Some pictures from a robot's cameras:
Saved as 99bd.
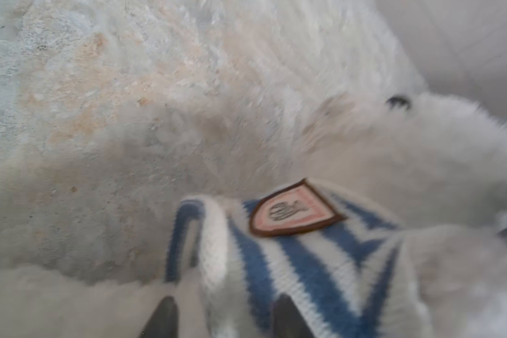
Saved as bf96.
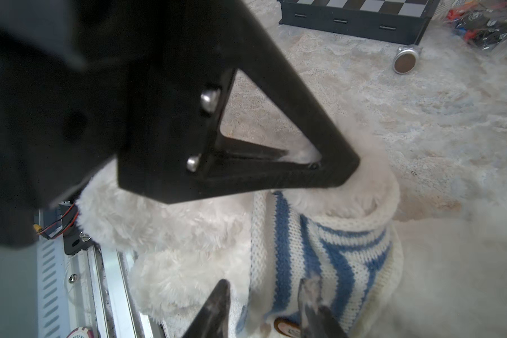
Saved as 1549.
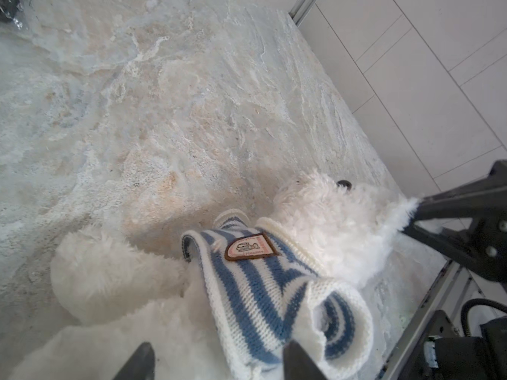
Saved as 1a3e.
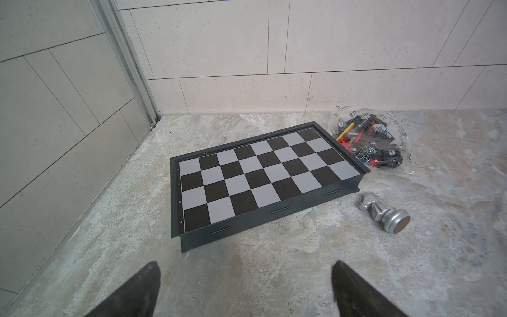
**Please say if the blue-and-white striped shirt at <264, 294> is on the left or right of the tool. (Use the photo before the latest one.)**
right

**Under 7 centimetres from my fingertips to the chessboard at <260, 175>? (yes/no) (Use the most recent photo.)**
no

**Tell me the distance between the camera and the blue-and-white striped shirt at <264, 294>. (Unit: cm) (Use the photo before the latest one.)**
14.8 centimetres

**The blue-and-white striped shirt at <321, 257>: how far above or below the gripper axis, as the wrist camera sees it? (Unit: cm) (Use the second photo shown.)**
up: 1.6 centimetres

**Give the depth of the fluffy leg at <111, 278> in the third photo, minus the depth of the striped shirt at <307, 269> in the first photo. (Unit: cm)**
8.0 centimetres

